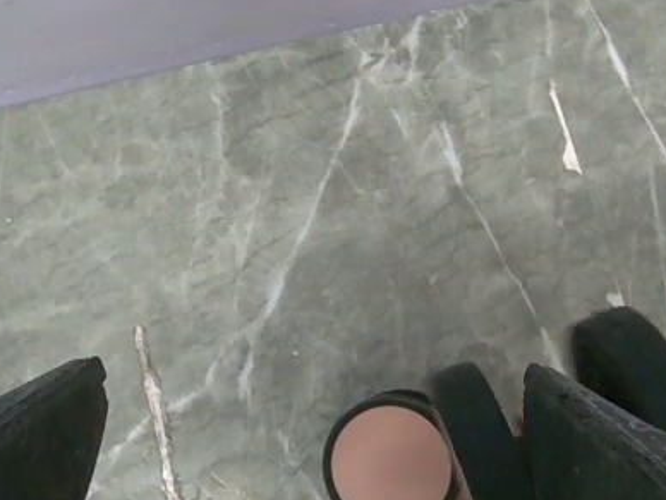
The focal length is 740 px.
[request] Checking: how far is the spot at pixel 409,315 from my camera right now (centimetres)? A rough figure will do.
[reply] ~34 cm
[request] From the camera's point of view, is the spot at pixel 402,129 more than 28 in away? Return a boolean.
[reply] false
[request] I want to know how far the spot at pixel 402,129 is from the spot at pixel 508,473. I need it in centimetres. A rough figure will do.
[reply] ~24 cm
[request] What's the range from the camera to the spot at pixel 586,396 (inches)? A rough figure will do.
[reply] ~5 in
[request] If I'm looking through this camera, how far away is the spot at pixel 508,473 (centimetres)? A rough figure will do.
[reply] ~14 cm
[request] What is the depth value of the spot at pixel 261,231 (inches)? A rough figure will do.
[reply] ~14 in
